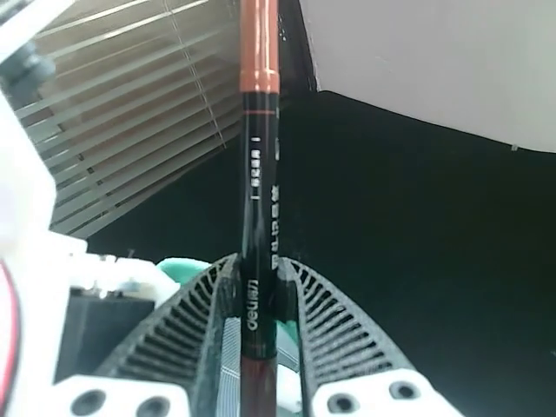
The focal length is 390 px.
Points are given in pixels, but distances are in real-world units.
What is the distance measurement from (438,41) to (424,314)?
0.356 metres

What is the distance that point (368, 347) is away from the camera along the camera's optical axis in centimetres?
9.0

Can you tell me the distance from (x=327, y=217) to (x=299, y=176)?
9.8 centimetres

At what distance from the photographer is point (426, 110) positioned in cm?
59.1

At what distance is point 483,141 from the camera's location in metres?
0.494

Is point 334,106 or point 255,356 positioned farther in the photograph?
point 334,106

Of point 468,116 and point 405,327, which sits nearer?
point 405,327

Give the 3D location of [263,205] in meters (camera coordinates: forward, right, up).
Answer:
(0.123, -0.003, -0.001)

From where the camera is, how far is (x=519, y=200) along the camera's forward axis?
409mm

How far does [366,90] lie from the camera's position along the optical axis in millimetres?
667

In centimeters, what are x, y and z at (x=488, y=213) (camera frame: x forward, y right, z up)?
(40.8, 22.1, -1.1)

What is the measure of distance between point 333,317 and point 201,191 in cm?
50.5

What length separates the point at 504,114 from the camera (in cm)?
49.7

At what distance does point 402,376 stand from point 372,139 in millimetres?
513

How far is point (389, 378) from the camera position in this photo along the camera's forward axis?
3.11 inches

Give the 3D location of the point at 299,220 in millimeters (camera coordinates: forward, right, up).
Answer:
(483, 32, -22)

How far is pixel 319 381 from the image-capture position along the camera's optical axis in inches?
3.19

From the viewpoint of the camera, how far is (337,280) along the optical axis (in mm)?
400

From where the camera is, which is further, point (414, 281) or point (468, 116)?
point (468, 116)

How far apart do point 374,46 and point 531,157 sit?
0.273 metres

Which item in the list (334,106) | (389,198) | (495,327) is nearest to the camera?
(495,327)

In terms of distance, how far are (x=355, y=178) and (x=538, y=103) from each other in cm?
22.2

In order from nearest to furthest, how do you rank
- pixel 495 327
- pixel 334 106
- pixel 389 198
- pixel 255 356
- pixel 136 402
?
pixel 136 402, pixel 255 356, pixel 495 327, pixel 389 198, pixel 334 106
